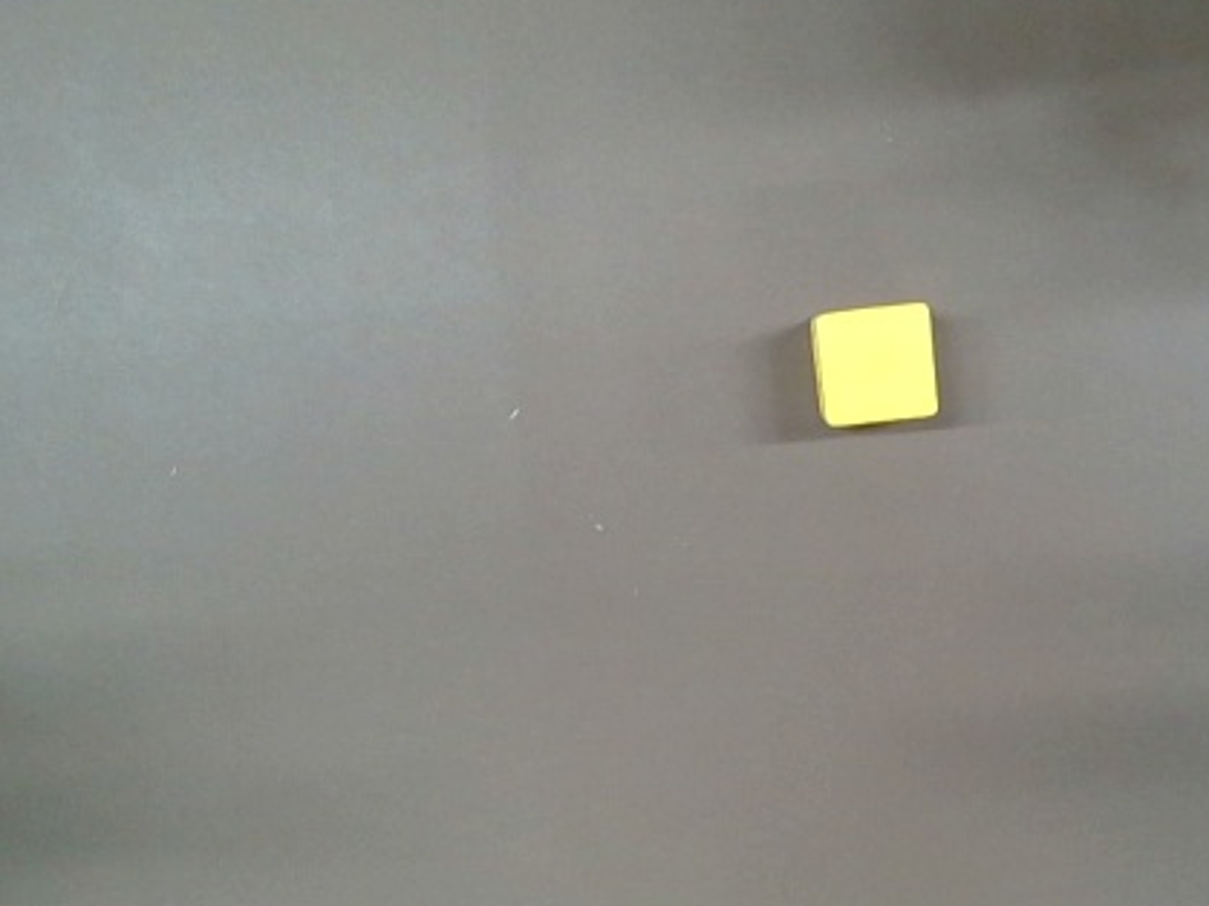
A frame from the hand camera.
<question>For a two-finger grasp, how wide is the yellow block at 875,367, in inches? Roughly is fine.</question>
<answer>~2 in.</answer>
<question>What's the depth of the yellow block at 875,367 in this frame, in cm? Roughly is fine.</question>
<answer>~49 cm.</answer>
